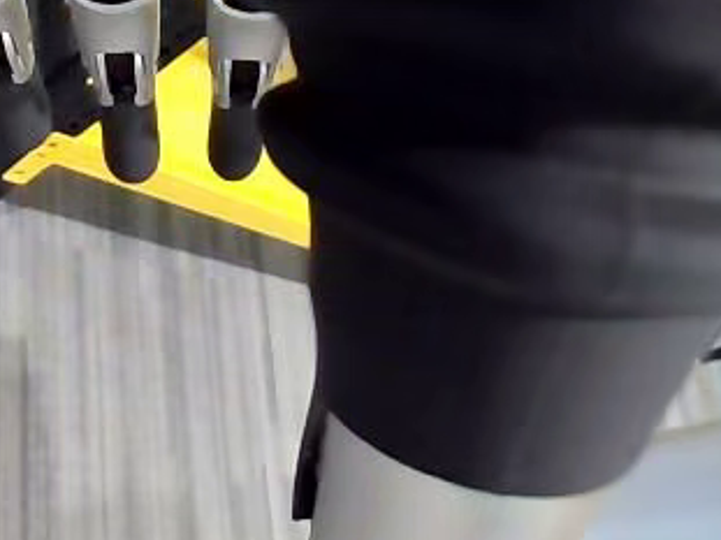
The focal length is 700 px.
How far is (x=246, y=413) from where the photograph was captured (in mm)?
889

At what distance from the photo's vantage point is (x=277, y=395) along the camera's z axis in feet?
3.087

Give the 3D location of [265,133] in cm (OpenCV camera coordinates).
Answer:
(-1.0, -1.4, 7.2)

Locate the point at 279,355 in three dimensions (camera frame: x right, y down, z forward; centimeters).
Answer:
(-11.6, 11.9, 96.2)

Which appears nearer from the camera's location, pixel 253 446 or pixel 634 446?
pixel 634 446

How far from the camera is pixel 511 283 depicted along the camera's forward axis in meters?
0.061

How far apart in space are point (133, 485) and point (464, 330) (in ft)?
2.440

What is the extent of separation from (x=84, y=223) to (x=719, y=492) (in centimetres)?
91.8

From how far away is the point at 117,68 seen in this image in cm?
15.5

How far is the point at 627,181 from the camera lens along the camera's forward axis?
5.8 cm

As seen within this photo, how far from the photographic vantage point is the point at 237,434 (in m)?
0.865

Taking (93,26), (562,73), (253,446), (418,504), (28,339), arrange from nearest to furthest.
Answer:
(562,73), (418,504), (93,26), (28,339), (253,446)

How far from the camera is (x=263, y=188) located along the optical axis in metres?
0.713

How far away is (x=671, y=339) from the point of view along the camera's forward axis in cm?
7.0

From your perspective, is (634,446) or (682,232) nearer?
(682,232)

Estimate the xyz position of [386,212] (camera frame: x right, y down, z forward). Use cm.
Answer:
(0.2, -0.5, 6.2)

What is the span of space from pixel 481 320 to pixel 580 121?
0.020 m

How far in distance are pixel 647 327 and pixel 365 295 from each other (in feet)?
0.084

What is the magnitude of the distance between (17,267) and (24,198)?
0.262 ft

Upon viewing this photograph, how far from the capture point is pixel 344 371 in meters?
0.079

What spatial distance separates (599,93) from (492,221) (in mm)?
12

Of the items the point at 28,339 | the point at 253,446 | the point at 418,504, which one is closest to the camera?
the point at 418,504

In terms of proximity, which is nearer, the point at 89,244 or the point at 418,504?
the point at 418,504
